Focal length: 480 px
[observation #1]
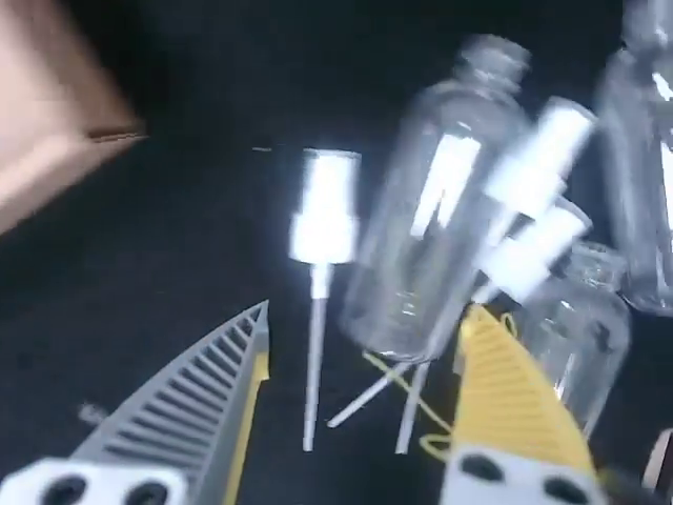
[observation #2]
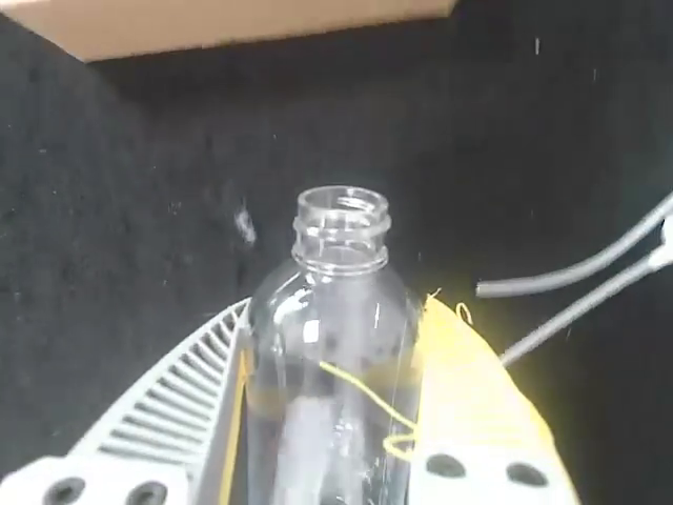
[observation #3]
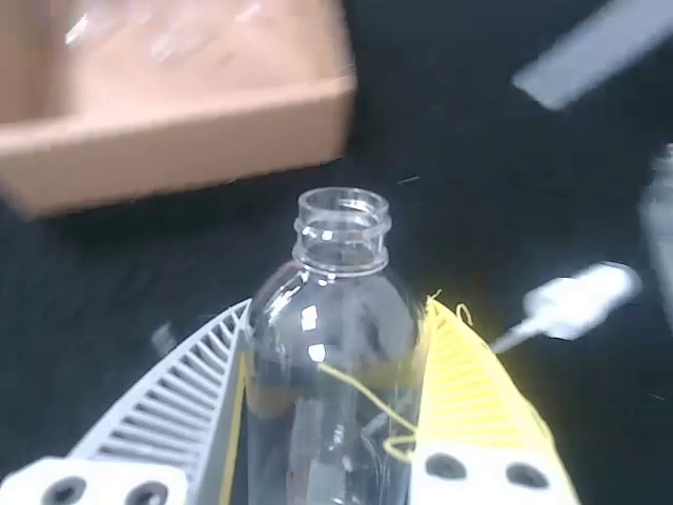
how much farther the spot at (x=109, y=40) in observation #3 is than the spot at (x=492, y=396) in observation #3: 0.208 m.
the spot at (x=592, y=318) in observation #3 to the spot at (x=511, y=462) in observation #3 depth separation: 0.156 m.
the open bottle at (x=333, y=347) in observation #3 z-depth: 0.102 m.
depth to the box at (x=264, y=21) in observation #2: 0.194 m.
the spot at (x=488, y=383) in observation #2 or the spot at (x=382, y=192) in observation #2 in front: The spot at (x=488, y=383) in observation #2.
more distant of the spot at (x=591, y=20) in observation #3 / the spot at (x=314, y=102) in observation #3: The spot at (x=591, y=20) in observation #3.
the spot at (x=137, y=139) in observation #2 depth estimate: 0.212 m.
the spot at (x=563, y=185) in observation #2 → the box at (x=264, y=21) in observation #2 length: 0.144 m.
